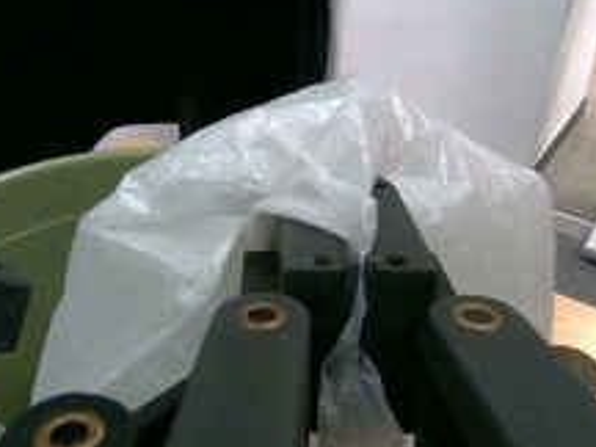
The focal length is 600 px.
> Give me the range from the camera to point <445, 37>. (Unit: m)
1.783
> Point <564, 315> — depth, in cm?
50.5
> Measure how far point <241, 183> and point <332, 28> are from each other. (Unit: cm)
194.1
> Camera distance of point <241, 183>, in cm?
13.0
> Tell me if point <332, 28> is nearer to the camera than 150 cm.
no
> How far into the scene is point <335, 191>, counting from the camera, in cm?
11.7
